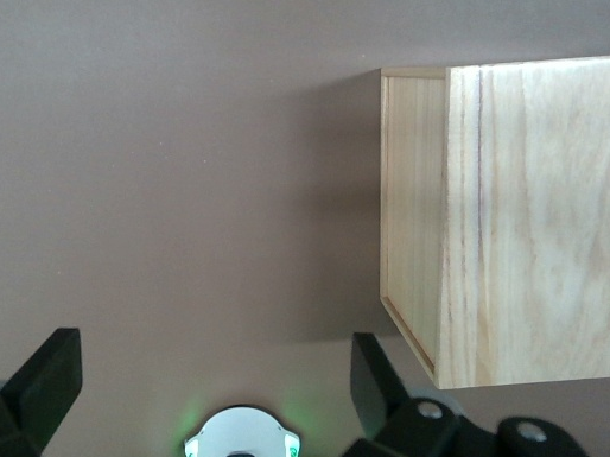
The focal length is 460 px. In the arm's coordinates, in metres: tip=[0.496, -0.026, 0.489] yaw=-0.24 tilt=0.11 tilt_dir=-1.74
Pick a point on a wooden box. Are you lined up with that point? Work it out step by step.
Wooden box: pixel (501, 268)
Where the gripper would land: (235, 160)
Gap right in the image ≈ 0.273 m
Gap up in the image ≈ -0.088 m
Image right, in the arm's axes = (cos(yaw), sin(yaw)) = (cos(-0.24), sin(-0.24)) = (0.971, -0.238)
Image up, in the arm's axes = (-sin(yaw), cos(yaw)) = (0.238, 0.971)
Move = gap right × image right + gap up × image up = 0.273 × (0.971, -0.238) + (-0.088) × (0.238, 0.971) = (0.244, -0.150) m
New position = tip + move = (0.496, -0.026) + (0.244, -0.150) = (0.740, -0.176) m
Length of the move = √(0.244² + (-0.150)²) = 0.286 m
Lined up (within 0.02 m)? 0.286 ≥ 0.02, so no
